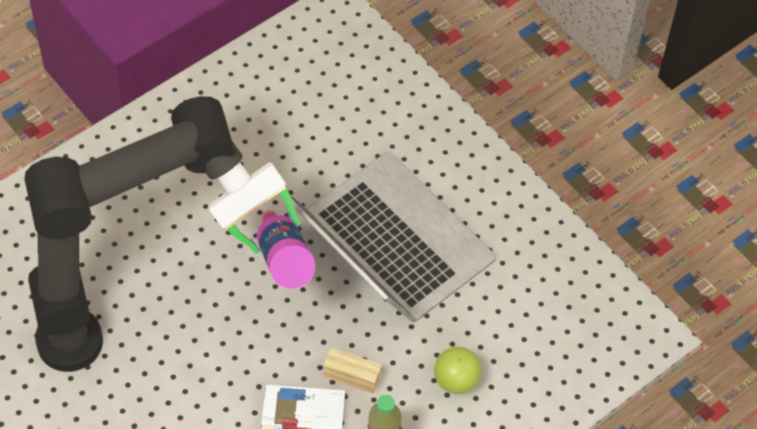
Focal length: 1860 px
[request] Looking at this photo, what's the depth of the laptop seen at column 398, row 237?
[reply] About 348 centimetres
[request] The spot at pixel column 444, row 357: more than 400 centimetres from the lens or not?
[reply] Nope
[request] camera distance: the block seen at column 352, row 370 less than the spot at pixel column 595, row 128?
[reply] Yep
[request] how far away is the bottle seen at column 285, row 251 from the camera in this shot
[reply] About 310 centimetres
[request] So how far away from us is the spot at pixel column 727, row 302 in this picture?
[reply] About 441 centimetres
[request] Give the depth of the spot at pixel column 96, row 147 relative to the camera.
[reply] About 358 centimetres
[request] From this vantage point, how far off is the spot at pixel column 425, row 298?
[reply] About 341 centimetres
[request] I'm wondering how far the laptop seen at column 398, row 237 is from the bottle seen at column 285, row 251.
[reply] About 43 centimetres
